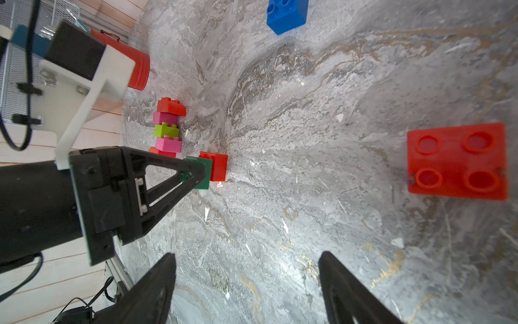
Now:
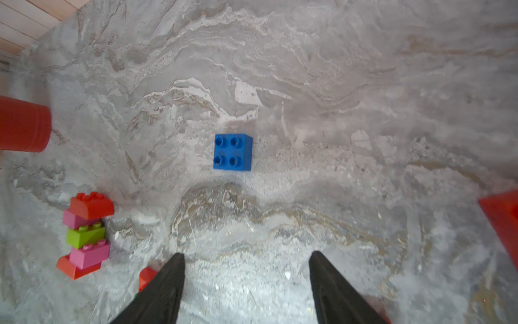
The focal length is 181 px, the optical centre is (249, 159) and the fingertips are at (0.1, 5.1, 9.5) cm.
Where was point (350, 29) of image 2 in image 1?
out of view
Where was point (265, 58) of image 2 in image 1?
out of view
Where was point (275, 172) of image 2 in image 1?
[334, 11]
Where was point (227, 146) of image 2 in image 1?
[279, 7]
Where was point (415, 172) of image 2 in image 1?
out of view
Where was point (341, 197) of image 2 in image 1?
[421, 0]
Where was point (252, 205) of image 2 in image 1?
[304, 59]
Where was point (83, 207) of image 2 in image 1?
[165, 103]
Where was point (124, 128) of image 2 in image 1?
[196, 41]
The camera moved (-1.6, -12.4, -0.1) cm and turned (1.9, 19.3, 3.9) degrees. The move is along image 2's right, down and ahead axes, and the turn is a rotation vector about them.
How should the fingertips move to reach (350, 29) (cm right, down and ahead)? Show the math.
In image 1: out of view, so can't triangulate
Estimated depth: about 15.0 cm
Right of the camera: about 8.5 cm
Down from the camera: about -10.1 cm
From the fingertips = (right, down, depth) - fingertips = (8.5, -10.1, 15.0) - (0.1, 5.1, 9.5) = (8.4, -15.2, 5.5) cm
Is that point where the fingertips would close? no
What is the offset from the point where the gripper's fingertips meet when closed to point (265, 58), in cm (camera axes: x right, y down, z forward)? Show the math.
In image 1: out of view, so can't triangulate
Estimated depth: about 18.1 cm
Right of the camera: about 1.6 cm
Down from the camera: about -9.4 cm
From the fingertips = (right, down, depth) - fingertips = (1.6, -9.4, 18.1) - (0.1, 5.1, 9.5) = (1.5, -14.5, 8.6) cm
Is that point where the fingertips would close? no
